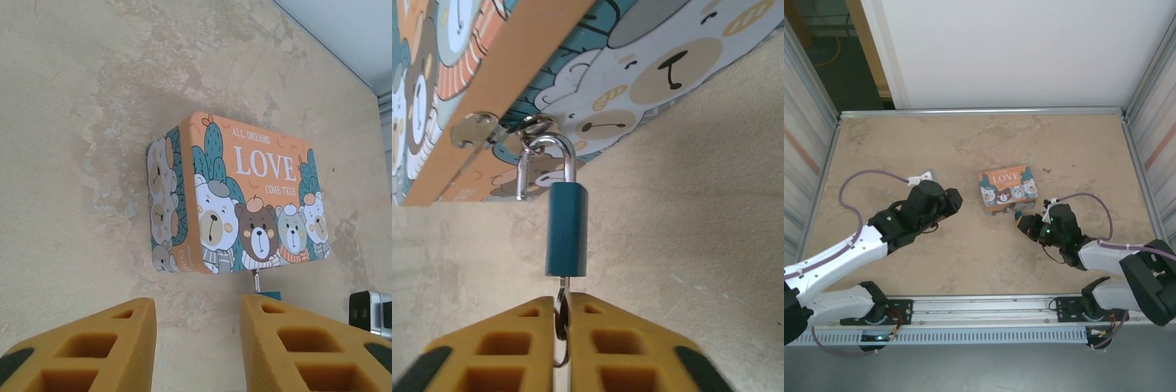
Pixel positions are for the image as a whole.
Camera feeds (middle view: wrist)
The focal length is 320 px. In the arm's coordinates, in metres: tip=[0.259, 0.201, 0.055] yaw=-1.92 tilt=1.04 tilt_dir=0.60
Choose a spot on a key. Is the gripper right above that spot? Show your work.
Key: pixel (562, 327)
Going straight down, the gripper lands at: (660, 295)
Offset right in the picture: about 0.000 m
Offset up in the picture: about -0.002 m
Picture right, in the arm's axes = (cos(yaw), sin(yaw)) = (cos(-1.92), sin(-1.92)) = (-0.342, -0.940)
Picture up, in the arm's axes = (-sin(yaw), cos(yaw)) = (0.940, -0.342)
Move = offset right * picture right + offset up * picture up = 0.000 * (-0.342, -0.940) + (-0.002) * (0.940, -0.342) = (-0.002, 0.001) m
Target = tip + move = (0.259, 0.201) + (-0.002, 0.001) = (0.257, 0.202) m
Length of the move = sqrt((-0.002)^2 + 0.001^2) = 0.002 m
Lined up (within 0.02 m)? 0.002 < 0.02, so yes
